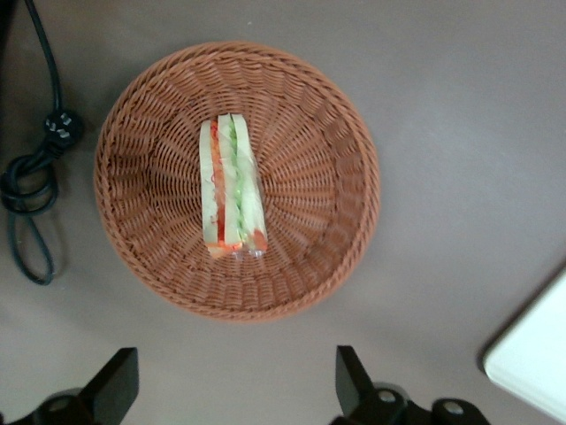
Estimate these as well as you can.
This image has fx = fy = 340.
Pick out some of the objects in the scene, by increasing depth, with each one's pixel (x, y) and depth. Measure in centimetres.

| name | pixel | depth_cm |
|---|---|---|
| wrapped sandwich | [233, 214] | 29.4 |
| black power cord | [63, 127] | 35.2 |
| brown wicker basket | [317, 157] | 38.4 |

